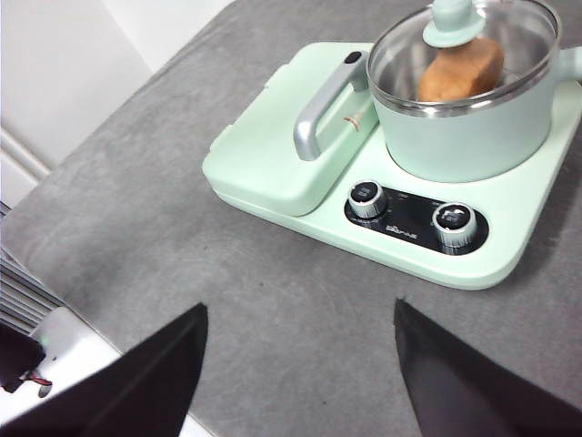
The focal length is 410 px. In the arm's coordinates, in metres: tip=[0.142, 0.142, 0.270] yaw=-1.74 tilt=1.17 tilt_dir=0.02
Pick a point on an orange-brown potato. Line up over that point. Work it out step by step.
Orange-brown potato: pixel (459, 72)
Going straight down, the gripper lands: below the picture
Offset right in the picture ≈ 0.100 m
Offset up in the picture ≈ 0.267 m
Picture right, in the arm's axes = (cos(yaw), sin(yaw)) = (cos(-1.74), sin(-1.74)) = (-0.168, -0.986)
Picture up, in the arm's axes = (-sin(yaw), cos(yaw)) = (0.986, -0.168)
Move = offset right × picture right + offset up × picture up = 0.100 × (-0.168, -0.986) + 0.267 × (0.986, -0.168) = (0.246, -0.143) m
New position = tip + move = (0.142, 0.142) + (0.246, -0.143) = (0.388, -0.001) m
Distance to move = √(0.246² + (-0.143)²) = 0.285 m
Lined up before moving (within 0.02 m)? 0.285 ≥ 0.02, so no
